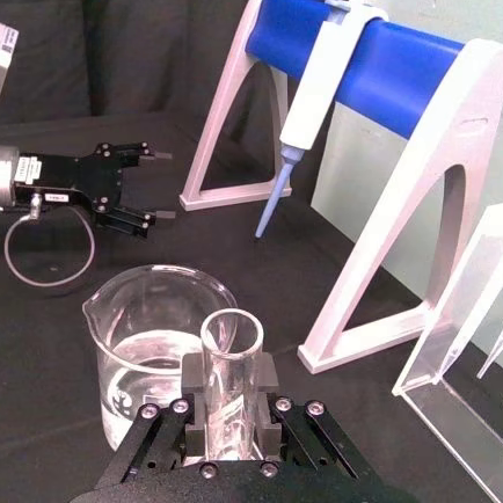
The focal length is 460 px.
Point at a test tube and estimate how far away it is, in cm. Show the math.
Location: (231, 403)
Endpoints: (204, 384), (257, 384)
Span in pixels = 257 - 204 = 53 px
True span ≈ 1.7 cm
Depth = focal length · true span / span in pixels = 460 · 1.7 / 53 = 14.8 cm
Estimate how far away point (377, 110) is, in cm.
34.9
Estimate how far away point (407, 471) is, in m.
0.334
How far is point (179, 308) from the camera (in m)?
0.340
